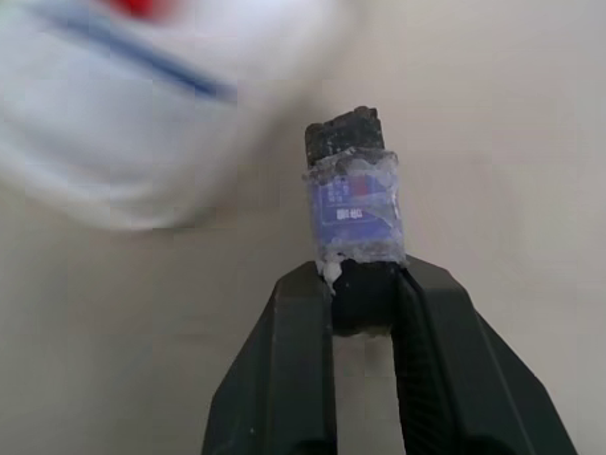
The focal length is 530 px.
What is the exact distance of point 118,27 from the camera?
0.494ft

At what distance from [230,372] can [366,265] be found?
1.18 inches

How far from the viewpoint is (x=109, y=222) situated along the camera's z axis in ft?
0.42

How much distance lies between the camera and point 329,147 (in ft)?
0.32

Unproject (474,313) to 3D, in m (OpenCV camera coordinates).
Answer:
(0.024, 0.012, 0.072)

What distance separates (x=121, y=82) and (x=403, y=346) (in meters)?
0.11

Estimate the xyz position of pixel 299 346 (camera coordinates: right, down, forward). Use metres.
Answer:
(-0.001, 0.015, 0.067)

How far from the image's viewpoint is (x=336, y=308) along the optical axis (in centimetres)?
8.7

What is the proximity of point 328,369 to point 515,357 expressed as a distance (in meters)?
0.03

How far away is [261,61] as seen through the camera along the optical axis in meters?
0.14

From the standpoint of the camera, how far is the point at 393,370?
101 millimetres

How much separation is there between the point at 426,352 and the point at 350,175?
35 mm

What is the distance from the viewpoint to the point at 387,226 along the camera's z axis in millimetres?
88

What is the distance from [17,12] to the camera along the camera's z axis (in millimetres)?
152

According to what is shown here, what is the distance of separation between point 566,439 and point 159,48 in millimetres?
135

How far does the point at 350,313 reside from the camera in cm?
8.6

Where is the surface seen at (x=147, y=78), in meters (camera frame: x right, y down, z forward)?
(-0.042, -0.040, 0.143)

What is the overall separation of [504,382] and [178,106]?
0.352ft
